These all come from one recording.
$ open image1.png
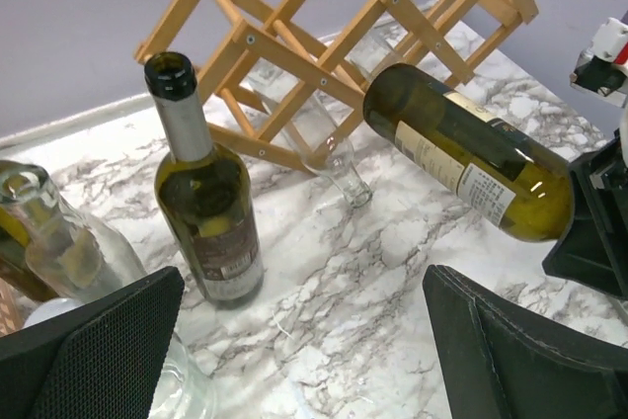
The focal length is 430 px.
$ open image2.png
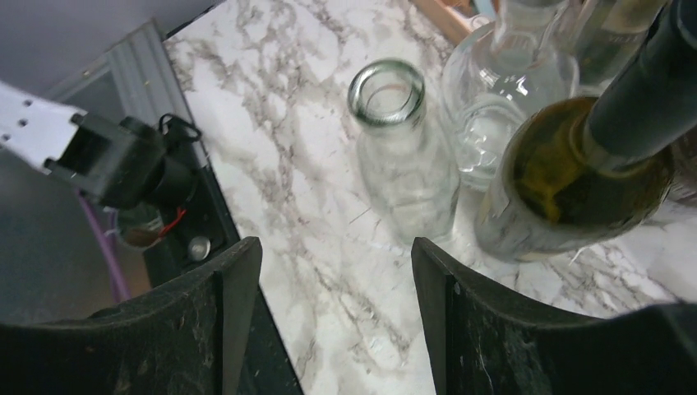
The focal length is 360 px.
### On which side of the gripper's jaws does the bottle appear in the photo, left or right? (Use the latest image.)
right

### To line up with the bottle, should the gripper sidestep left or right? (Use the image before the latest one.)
right

